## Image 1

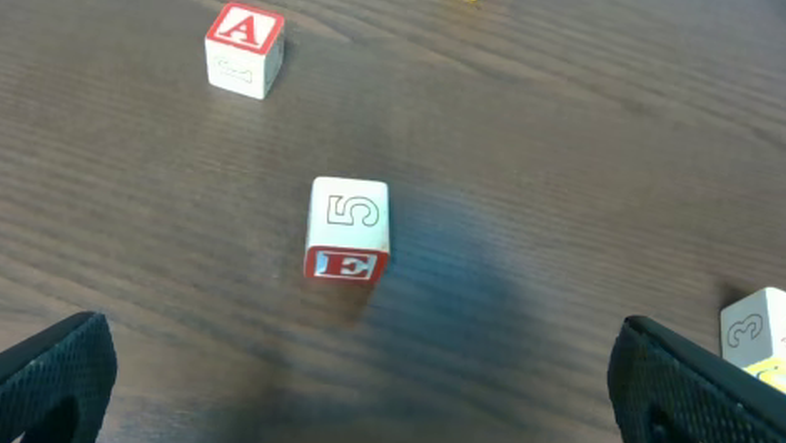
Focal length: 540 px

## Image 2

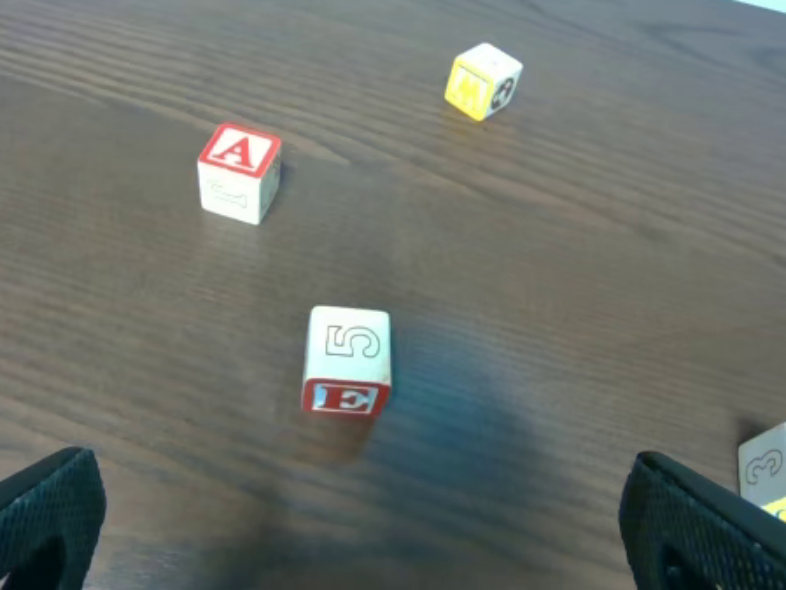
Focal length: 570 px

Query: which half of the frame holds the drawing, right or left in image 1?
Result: right
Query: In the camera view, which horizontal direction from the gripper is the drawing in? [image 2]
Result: right
